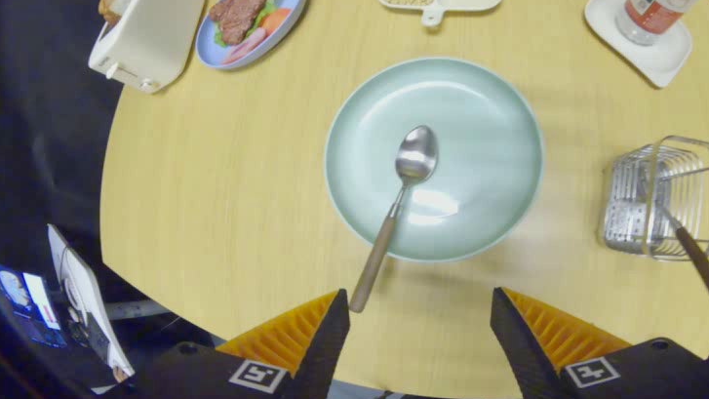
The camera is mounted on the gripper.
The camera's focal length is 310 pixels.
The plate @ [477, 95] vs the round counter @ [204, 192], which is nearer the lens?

plate

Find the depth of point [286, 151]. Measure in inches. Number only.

13.7

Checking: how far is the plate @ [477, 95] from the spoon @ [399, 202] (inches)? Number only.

5.5

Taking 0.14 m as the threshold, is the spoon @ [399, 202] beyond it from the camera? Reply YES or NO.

YES

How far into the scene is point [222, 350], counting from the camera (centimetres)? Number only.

9.4

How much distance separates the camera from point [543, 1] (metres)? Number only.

0.252

